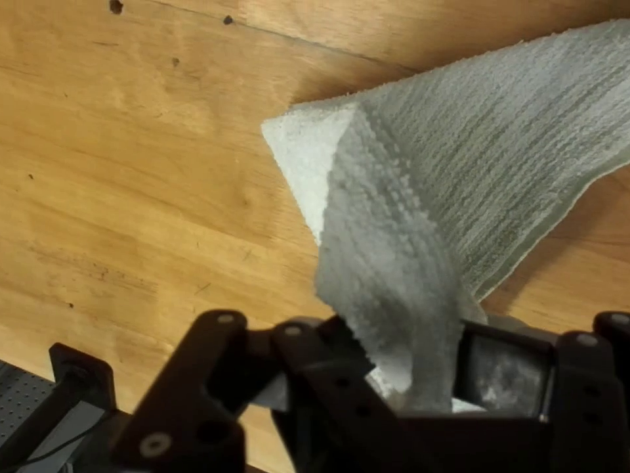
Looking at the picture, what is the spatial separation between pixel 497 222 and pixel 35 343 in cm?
51.6

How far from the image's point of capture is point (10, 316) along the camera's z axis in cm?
52.5

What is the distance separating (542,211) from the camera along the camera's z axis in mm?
277

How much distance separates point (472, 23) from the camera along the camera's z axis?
250 millimetres

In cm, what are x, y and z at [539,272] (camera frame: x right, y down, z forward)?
(14.3, 2.3, 31.2)

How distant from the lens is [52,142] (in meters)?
0.376

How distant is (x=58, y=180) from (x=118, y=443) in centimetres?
37.0

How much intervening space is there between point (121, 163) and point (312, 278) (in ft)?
0.561

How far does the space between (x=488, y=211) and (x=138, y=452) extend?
243 mm

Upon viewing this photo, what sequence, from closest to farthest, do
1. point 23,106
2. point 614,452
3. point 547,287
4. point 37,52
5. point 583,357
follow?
1. point 614,452
2. point 583,357
3. point 547,287
4. point 37,52
5. point 23,106

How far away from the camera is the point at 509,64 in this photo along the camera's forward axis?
0.242m

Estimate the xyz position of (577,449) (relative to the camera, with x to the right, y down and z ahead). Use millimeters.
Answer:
(42, 34, 78)

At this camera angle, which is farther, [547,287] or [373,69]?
[547,287]

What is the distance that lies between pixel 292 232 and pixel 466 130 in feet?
0.474

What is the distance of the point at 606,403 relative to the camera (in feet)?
0.299

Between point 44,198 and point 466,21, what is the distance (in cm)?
36.0

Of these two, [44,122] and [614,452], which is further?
[44,122]

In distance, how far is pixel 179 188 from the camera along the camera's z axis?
363 mm

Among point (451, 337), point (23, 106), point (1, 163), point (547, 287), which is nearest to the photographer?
point (451, 337)

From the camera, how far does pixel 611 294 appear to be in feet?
1.004

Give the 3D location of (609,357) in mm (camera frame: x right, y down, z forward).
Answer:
(65, 27, 108)

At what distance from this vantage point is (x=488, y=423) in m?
0.095

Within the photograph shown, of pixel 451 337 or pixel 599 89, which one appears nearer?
pixel 451 337
